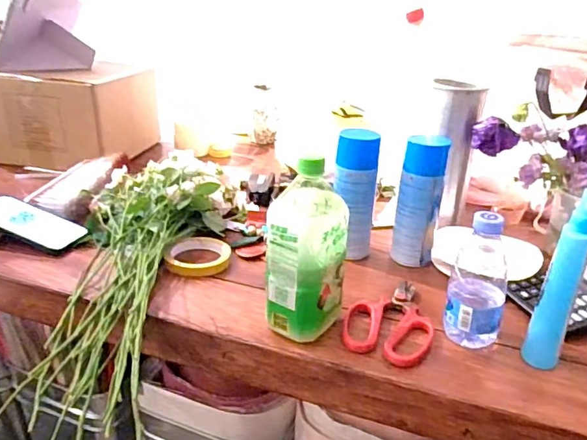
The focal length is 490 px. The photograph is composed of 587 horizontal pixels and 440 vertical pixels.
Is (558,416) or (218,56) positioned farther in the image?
(218,56)

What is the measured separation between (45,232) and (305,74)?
707 millimetres

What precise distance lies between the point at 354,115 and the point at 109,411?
31.80 inches

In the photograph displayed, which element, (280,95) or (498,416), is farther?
(280,95)

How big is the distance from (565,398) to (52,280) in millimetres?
658

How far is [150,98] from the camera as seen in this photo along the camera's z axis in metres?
1.229

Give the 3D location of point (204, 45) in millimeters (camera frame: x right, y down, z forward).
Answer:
(-227, -449, 1267)

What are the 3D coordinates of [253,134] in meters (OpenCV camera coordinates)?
(-0.106, -0.230, 1.318)

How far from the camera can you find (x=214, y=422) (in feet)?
2.879

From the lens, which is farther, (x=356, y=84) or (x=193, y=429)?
(x=356, y=84)

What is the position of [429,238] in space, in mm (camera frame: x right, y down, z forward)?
(207, 28, 741)

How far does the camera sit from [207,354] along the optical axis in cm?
61.9

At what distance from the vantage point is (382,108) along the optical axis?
44.42 inches

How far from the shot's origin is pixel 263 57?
1.280m

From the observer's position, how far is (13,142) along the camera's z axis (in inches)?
42.32

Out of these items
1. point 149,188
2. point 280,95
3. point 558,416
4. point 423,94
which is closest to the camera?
point 558,416

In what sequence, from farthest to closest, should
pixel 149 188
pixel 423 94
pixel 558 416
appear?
pixel 423 94 → pixel 149 188 → pixel 558 416

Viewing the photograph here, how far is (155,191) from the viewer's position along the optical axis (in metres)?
0.806

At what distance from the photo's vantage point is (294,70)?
4.130ft

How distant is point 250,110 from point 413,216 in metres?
0.712

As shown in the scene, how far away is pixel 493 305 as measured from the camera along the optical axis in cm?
57.4

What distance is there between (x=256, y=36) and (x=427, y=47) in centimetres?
43.9

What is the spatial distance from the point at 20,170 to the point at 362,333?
2.829ft
